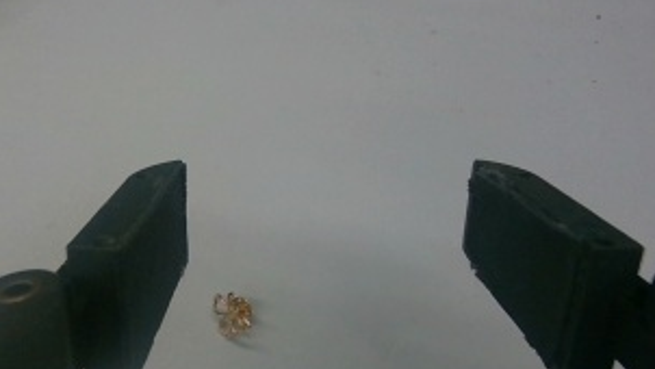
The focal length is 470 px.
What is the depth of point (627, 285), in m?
0.065
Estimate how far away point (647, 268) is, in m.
0.196
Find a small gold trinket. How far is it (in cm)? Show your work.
Location: (233, 315)
Opposite edges: (233, 294), (233, 339)
Size in the image = 339 - 294 = 45 px
Physical size ≈ 1.8 cm
Depth = focal length * physical size / size in the image = 470 * 1.8 / 45 = 18.8 cm
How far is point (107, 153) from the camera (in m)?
0.253
